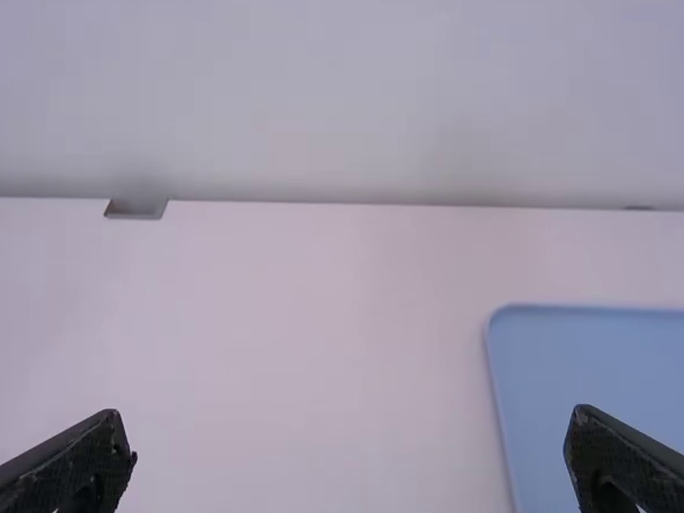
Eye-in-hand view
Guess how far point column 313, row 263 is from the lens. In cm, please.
45.3 cm.
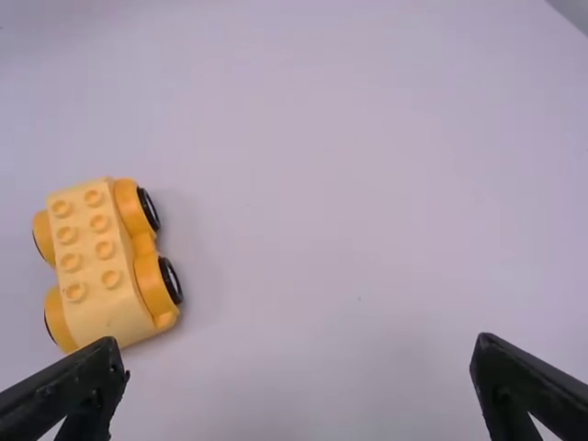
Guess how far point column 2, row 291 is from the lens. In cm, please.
20.2 cm.
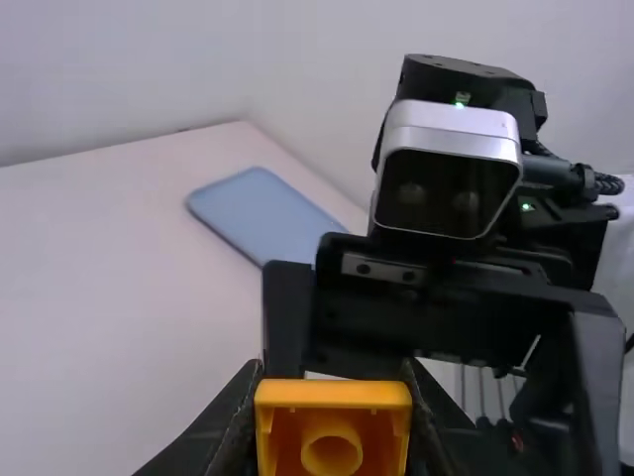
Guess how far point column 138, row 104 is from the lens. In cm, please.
62.1 cm.
